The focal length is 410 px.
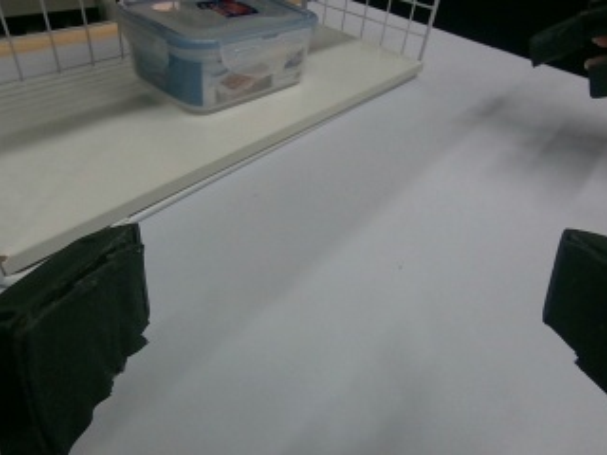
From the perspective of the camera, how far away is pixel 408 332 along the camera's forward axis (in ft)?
0.607

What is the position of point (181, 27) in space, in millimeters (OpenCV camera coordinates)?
(-76, -124, 254)

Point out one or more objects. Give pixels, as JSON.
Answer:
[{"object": "clear plastic food container", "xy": [219, 46]}]

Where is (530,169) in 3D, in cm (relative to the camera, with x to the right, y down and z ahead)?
(17.1, -4.4, 30.7)

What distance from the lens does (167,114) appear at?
10.87 inches

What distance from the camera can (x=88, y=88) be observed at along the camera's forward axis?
0.291 meters

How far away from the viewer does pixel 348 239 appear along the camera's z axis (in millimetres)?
226

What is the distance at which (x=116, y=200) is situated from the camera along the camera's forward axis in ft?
0.686

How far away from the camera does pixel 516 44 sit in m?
0.625

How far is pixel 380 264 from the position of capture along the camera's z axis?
0.705 ft

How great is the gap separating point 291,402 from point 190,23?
0.764 feet

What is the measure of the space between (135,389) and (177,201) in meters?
0.110

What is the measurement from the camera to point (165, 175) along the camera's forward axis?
0.748ft

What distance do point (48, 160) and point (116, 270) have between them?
18.8cm

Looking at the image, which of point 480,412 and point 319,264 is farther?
point 319,264

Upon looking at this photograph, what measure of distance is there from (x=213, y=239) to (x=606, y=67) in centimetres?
25.7

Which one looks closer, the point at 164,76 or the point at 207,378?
the point at 207,378

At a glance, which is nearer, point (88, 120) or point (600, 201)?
point (88, 120)
